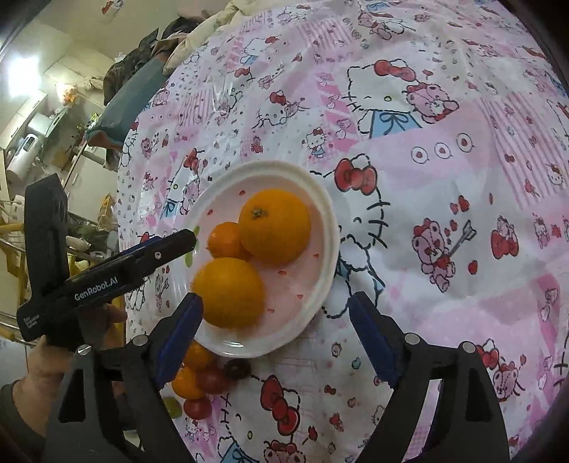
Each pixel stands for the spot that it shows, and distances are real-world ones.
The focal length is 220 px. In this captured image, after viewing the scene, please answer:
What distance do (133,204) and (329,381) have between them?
50.5 cm

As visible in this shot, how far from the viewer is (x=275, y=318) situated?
7.18 inches

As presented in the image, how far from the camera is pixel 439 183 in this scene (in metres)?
0.125

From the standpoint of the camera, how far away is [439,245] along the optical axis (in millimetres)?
122

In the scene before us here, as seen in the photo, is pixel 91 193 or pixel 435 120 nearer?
pixel 435 120

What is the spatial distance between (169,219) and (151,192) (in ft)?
0.396

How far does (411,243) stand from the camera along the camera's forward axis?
0.134 meters

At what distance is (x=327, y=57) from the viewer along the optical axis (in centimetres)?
24.4

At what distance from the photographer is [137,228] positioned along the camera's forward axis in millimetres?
341

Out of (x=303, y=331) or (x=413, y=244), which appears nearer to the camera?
(x=413, y=244)

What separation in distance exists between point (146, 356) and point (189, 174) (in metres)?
0.308

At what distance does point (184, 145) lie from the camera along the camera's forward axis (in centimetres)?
38.3

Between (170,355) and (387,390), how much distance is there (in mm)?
137

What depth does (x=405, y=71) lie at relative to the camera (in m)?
0.160

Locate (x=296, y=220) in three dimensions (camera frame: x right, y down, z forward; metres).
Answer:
(0.016, -0.013, 0.170)

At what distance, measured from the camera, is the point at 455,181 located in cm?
11.8

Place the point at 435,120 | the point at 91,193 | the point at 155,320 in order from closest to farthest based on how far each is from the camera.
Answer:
1. the point at 435,120
2. the point at 155,320
3. the point at 91,193

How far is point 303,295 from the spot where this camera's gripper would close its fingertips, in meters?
0.050

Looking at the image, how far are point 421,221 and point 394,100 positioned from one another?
132mm

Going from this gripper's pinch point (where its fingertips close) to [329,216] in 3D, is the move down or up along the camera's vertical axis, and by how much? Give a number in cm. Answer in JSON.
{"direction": "up", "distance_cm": 5.2}

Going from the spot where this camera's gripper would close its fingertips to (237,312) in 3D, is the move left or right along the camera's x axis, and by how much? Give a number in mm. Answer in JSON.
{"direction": "left", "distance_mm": 33}

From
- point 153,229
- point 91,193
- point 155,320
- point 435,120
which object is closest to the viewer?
point 435,120

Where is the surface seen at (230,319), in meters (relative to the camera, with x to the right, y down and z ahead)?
(-0.038, 0.068, 0.173)

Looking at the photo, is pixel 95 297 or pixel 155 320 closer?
pixel 95 297

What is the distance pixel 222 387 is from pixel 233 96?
437 mm

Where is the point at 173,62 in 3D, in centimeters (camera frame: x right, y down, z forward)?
(-36.4, -61.9, 53.0)

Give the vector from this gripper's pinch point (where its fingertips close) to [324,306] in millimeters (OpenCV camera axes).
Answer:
(36, 17, 32)
